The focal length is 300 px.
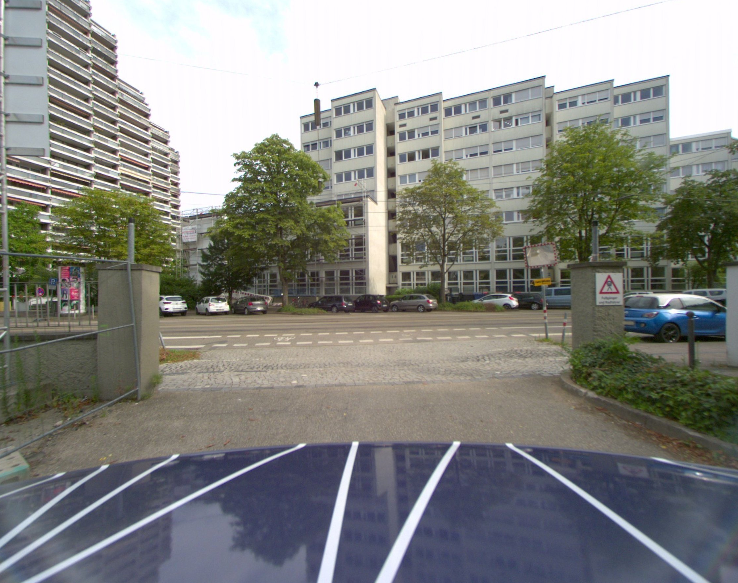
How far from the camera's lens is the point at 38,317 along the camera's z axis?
13.2 feet

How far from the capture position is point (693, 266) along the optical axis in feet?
117

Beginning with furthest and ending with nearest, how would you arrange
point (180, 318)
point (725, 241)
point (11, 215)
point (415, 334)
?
point (11, 215) > point (725, 241) > point (180, 318) > point (415, 334)

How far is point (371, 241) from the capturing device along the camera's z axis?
32.5m

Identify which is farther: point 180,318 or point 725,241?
point 725,241

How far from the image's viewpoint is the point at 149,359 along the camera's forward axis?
4361 mm

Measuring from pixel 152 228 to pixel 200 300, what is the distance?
7.57 meters

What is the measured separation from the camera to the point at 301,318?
20289mm

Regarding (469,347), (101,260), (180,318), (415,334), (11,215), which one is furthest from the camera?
(11,215)

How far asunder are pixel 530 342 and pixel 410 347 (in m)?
3.94

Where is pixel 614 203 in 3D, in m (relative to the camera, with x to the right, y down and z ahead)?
(21.25, -7.67, 27.09)

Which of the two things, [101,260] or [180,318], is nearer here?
[180,318]

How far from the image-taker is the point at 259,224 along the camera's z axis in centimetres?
2329

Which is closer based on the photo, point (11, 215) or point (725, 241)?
point (725, 241)

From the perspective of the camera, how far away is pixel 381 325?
49.5 ft

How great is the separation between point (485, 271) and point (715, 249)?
2077 centimetres

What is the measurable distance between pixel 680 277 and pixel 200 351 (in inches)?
2054

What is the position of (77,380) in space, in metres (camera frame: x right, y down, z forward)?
(-4.08, 1.24, 3.99)

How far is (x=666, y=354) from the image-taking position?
7750 mm

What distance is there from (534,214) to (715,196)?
1430 centimetres

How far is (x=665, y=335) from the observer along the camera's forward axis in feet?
29.6

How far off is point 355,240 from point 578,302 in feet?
104

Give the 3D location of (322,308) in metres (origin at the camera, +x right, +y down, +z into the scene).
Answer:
(-3.92, 1.37, 24.47)
